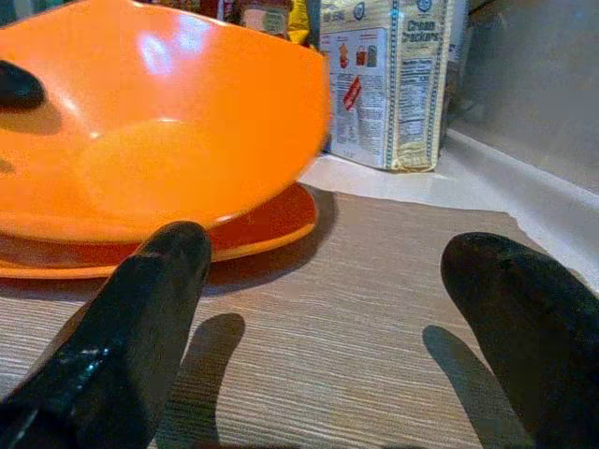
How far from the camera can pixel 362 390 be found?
10.8cm

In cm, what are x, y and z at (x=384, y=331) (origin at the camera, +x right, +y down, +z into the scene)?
(2.9, 3.9, 13.3)

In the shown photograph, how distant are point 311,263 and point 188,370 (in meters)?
0.081

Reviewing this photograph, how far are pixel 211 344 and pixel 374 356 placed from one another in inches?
2.06

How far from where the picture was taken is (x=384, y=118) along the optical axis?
378 mm

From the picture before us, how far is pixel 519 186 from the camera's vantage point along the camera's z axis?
0.300m

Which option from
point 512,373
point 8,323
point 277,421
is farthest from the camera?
point 8,323

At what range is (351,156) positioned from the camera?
429 millimetres

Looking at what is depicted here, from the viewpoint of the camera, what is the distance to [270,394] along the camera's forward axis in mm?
105

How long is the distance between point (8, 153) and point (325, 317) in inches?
6.24

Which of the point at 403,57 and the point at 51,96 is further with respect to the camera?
the point at 403,57

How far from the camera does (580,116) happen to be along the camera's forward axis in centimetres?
25.3

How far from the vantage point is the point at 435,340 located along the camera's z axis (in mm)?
130

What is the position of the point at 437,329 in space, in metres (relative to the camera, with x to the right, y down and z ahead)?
(0.049, 0.039, 0.136)

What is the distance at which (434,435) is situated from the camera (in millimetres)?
97

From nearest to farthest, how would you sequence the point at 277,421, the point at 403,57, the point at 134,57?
1. the point at 277,421
2. the point at 134,57
3. the point at 403,57

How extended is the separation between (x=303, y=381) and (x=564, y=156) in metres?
0.259

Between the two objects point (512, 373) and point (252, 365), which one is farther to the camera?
point (252, 365)

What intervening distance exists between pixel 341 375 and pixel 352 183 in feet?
0.788

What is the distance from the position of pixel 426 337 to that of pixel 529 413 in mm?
58

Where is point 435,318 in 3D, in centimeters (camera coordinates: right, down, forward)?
(5.1, 3.7, 14.3)

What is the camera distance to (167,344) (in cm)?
7.4

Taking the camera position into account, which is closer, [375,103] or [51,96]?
[51,96]
